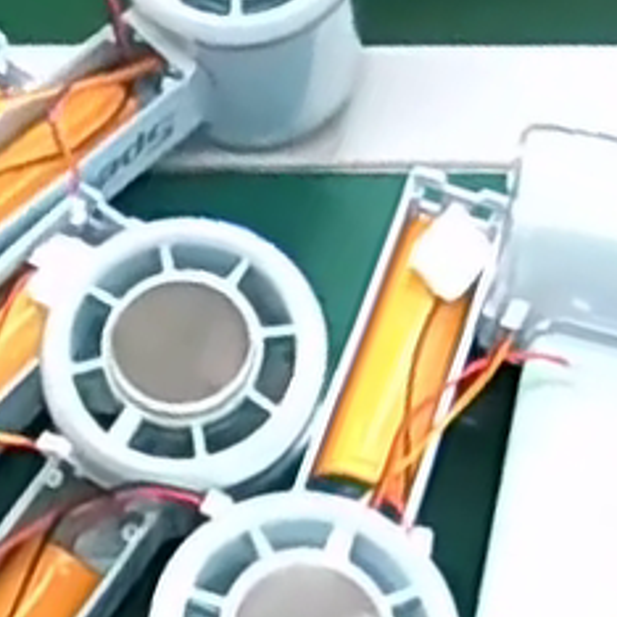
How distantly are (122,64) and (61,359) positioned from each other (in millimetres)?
93

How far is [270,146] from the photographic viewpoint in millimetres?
412

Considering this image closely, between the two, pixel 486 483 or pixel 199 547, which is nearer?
pixel 199 547

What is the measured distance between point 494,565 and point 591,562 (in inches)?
0.80

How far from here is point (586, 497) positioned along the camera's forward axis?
34.3cm

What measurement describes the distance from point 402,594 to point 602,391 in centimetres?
7.3

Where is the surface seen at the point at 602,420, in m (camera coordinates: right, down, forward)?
(0.063, 0.024, 0.347)

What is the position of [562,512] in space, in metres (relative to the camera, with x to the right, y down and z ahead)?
(0.054, 0.043, 0.343)

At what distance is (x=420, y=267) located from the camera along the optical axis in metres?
0.367

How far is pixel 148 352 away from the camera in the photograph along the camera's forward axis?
12.65 inches

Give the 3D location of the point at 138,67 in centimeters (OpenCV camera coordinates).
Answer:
(-4.2, -5.9, 38.5)

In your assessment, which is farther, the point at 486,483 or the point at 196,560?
the point at 486,483

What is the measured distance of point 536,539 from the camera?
343 mm

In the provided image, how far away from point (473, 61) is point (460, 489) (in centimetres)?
12.6

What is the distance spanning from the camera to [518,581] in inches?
13.42

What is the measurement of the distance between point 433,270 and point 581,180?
0.040m

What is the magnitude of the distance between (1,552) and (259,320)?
0.071 metres

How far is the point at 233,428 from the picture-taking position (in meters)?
0.319

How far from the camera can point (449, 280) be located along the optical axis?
0.365m

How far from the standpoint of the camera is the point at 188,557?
0.304 meters
